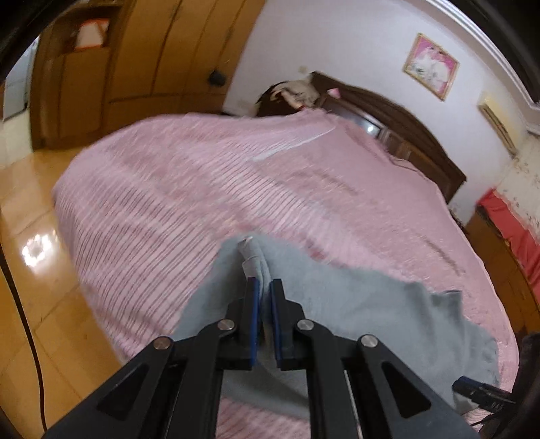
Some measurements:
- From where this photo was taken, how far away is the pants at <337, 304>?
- 7.1 in.
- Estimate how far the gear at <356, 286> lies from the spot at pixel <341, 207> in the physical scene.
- Not in the image.
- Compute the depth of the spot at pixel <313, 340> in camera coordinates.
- 2.6 in.
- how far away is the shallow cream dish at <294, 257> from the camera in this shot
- No shallow cream dish in this image.
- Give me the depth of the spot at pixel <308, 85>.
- 69.9 in.
